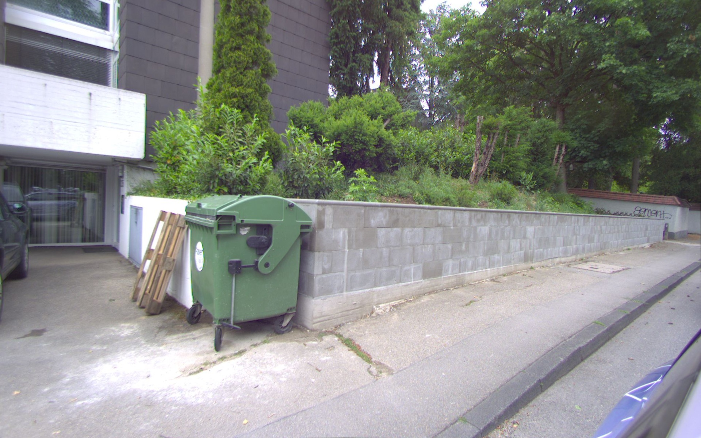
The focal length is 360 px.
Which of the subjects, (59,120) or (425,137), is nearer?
(59,120)

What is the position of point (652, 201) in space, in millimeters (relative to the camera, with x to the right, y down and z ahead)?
(16966, -700, 20066)

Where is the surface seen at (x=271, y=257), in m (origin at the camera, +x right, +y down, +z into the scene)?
(-0.73, 0.40, 3.57)

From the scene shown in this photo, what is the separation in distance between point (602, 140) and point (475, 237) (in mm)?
15940

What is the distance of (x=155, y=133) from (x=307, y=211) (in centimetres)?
522

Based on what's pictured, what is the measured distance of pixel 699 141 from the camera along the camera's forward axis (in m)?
21.1

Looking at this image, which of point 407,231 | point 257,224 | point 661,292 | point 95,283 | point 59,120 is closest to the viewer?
point 257,224

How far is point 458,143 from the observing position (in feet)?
43.5

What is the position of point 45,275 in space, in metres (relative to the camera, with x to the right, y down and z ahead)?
(-4.96, 0.97, 5.99)

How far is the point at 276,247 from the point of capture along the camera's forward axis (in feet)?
11.7

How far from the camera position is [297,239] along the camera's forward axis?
12.5 ft

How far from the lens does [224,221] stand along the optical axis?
11.0ft

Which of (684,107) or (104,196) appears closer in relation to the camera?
(104,196)

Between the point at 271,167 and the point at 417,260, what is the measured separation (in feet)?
8.06

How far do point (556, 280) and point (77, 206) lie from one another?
1124 cm

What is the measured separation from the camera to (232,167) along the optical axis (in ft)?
15.2

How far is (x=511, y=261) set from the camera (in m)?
7.17

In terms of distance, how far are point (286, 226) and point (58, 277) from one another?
4.81 m

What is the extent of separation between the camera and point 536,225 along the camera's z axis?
785 cm

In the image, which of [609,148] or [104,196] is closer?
[104,196]

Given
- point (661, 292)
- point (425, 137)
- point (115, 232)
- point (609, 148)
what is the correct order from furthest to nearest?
point (609, 148)
point (425, 137)
point (115, 232)
point (661, 292)

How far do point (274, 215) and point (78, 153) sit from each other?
19.9ft

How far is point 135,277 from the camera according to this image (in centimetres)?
595
